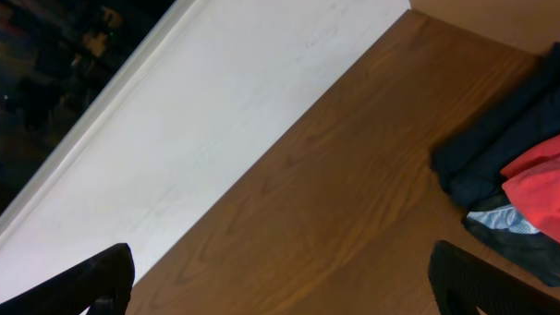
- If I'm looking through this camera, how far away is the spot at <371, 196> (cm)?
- 58.3cm
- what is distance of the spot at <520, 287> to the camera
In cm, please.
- 6.6cm
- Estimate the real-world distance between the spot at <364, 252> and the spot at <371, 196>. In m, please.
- 0.107m
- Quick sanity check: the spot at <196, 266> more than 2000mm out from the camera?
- no
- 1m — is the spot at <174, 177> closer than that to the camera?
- yes
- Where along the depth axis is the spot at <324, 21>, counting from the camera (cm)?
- 63.7cm
